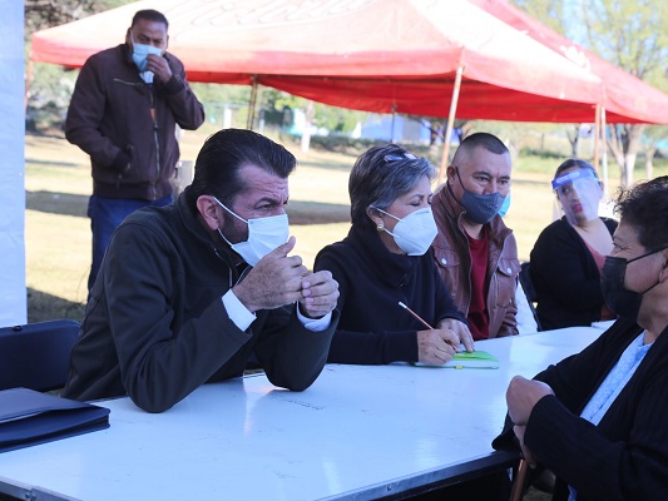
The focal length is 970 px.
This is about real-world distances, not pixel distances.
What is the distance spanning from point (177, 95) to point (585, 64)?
4.97 meters

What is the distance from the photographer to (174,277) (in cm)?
265

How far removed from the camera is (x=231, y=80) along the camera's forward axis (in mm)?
11626

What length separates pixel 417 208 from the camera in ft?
11.8

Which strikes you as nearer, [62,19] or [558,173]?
[558,173]

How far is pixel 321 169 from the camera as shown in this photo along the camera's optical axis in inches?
1333

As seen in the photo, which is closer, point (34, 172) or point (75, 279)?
point (75, 279)

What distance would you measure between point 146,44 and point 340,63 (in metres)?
3.17

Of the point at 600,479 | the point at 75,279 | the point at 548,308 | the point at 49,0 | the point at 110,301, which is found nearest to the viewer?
the point at 600,479

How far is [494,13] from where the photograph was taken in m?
9.93

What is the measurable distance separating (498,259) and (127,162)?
2674 millimetres

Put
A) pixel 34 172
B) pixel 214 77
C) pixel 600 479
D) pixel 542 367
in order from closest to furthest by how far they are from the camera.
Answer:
pixel 600 479 → pixel 542 367 → pixel 214 77 → pixel 34 172

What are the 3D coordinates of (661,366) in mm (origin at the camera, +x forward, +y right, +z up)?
(2021, 681, -241)

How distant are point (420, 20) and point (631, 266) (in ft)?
22.4

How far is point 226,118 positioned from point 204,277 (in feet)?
133

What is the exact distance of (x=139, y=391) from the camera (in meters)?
2.40

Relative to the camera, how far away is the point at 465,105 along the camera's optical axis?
12.4 m

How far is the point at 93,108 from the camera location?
6.05 m

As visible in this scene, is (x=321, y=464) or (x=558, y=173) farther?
(x=558, y=173)

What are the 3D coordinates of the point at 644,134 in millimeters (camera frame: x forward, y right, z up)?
(34516, 11054, 4123)

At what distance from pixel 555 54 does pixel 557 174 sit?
3.89m

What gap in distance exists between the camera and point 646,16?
27.4m

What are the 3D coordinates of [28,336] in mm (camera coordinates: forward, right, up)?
(2911, -913, -256)
